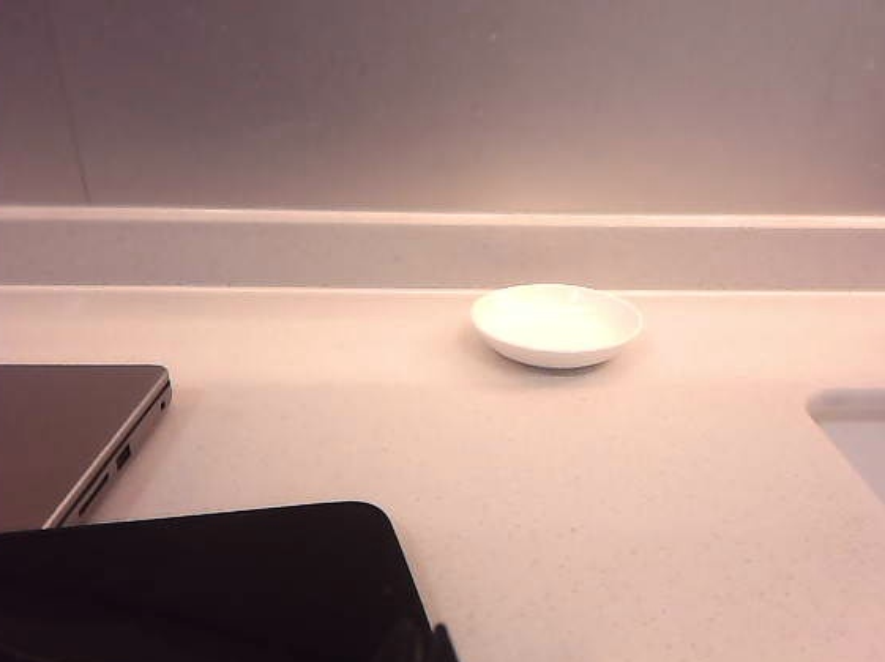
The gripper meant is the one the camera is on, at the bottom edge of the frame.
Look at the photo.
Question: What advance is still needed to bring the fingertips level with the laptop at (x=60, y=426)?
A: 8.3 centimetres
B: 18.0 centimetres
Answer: B

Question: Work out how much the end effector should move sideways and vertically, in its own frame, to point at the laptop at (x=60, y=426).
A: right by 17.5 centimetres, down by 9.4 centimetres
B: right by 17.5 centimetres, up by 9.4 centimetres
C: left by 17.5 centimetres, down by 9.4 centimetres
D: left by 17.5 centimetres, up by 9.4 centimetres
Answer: C

